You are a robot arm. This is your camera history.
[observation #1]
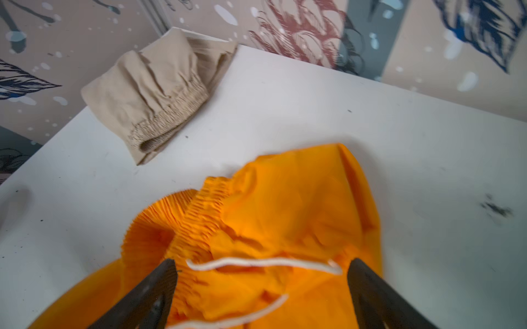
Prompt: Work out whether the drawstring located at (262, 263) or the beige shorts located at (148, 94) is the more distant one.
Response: beige shorts

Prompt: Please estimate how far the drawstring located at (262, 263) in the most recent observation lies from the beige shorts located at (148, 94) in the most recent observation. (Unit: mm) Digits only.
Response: 351

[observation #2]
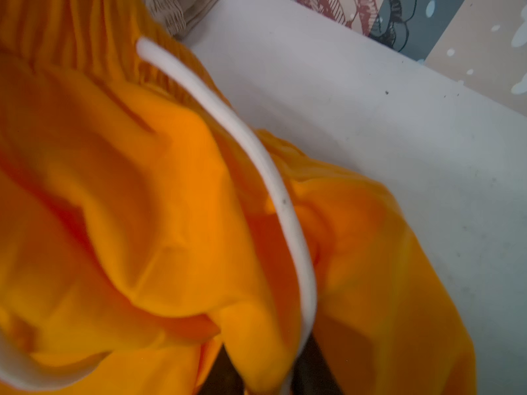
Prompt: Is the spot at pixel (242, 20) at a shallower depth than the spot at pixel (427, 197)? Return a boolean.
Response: False

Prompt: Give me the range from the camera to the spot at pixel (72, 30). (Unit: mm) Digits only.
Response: 64

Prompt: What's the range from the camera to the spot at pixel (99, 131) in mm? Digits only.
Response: 66

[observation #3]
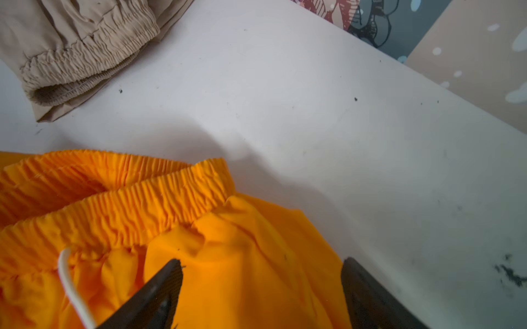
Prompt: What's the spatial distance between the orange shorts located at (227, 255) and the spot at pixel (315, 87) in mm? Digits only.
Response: 203

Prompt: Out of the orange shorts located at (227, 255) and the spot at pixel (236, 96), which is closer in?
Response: orange shorts located at (227, 255)

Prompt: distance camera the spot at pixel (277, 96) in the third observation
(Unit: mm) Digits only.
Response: 231

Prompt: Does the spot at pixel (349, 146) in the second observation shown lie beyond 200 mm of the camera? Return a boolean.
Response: True

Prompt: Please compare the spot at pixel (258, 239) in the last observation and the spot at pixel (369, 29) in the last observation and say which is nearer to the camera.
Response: spot at pixel (258, 239) in the last observation

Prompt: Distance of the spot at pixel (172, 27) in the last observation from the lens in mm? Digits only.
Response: 273

